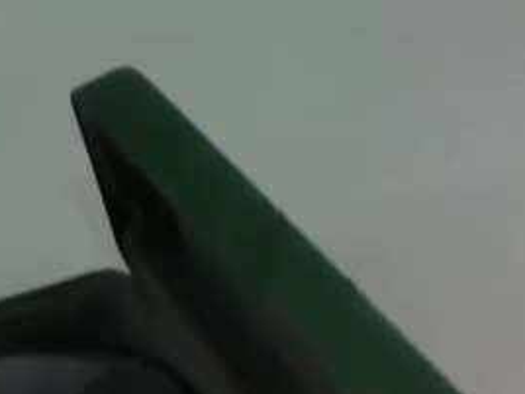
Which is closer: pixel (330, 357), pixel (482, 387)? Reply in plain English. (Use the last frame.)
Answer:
Should be pixel (330, 357).
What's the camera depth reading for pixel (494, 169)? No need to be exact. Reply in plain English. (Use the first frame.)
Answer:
I'd say 0.42 m.
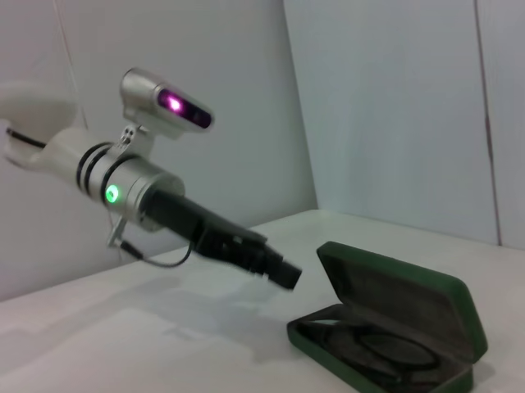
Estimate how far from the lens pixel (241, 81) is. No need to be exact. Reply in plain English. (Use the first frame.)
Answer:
The camera is 0.45 m from pixel (241, 81).
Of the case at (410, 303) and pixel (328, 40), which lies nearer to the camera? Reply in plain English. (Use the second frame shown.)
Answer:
Should be the case at (410, 303).
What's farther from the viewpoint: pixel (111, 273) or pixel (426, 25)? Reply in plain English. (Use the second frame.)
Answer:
Pixel (111, 273), it's more distant.
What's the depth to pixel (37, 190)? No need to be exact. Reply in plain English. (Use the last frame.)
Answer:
Looks like 0.74 m.
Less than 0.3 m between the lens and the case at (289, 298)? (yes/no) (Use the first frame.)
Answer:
Yes.
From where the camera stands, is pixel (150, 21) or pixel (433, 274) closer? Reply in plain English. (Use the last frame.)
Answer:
Closer: pixel (433, 274)
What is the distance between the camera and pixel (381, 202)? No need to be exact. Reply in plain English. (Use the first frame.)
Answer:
I'd estimate 0.40 m.
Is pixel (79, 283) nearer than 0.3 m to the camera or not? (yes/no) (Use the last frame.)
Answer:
No.
